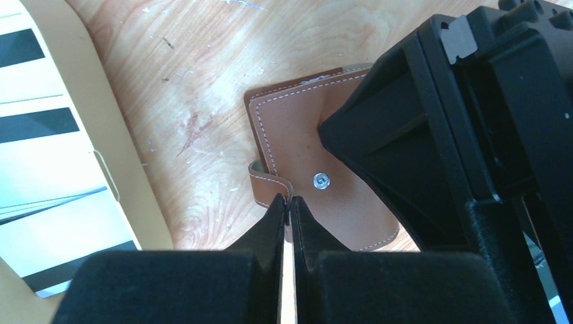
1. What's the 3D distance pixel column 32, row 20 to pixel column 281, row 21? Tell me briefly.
Straight line: 102mm.
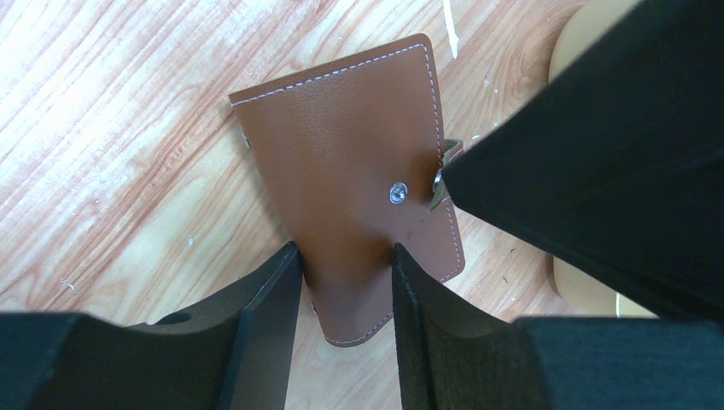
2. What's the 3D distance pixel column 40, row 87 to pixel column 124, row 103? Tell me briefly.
Straight line: 21mm.
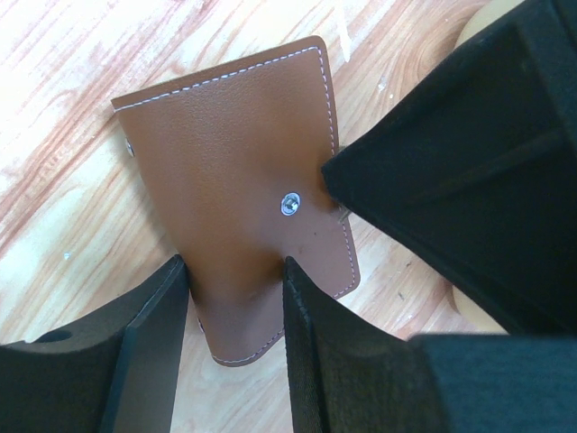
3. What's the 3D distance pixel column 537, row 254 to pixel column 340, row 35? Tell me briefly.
Straight line: 120mm.
